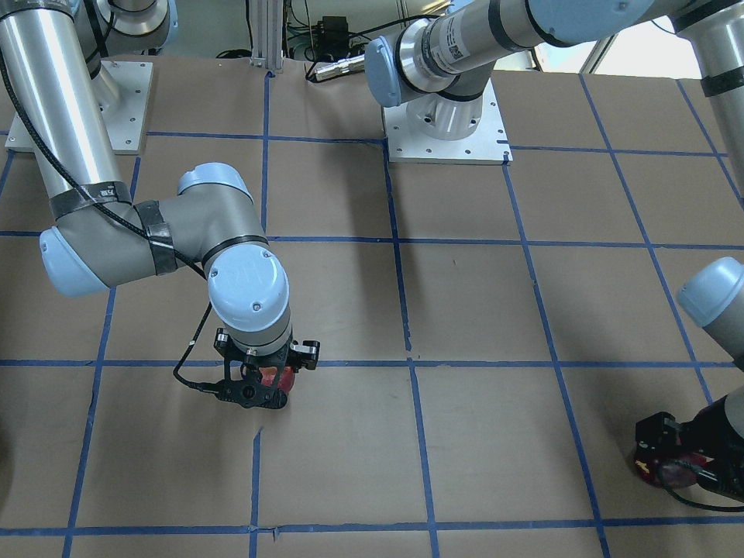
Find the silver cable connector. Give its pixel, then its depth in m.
(338, 68), 1.171 m
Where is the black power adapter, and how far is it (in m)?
(332, 36), 2.236 m
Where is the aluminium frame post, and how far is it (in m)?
(266, 15), 1.089 m
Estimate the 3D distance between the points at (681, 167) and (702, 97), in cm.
25.7
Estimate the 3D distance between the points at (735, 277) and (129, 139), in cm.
97.4
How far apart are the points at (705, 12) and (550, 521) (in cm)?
65.6
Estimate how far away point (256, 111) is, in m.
1.121
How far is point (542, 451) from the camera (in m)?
0.804
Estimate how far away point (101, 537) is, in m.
0.718
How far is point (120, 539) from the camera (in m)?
0.721
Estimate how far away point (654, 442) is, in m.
0.726
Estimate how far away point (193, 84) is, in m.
1.158
